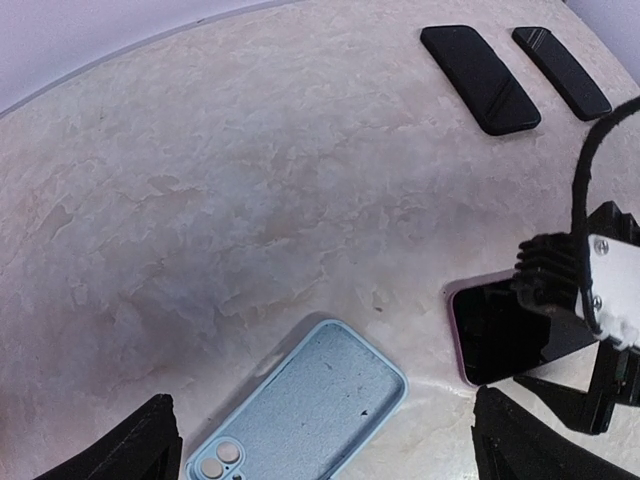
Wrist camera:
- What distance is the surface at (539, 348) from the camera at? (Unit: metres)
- 0.222 metres
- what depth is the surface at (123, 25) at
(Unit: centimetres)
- 32.3 centimetres
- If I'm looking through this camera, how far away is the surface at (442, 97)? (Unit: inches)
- 12.1 inches
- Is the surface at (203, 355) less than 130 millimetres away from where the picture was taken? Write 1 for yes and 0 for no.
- 0
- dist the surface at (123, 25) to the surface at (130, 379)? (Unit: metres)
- 0.388 metres
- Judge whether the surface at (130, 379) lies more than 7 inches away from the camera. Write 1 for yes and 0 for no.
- 1
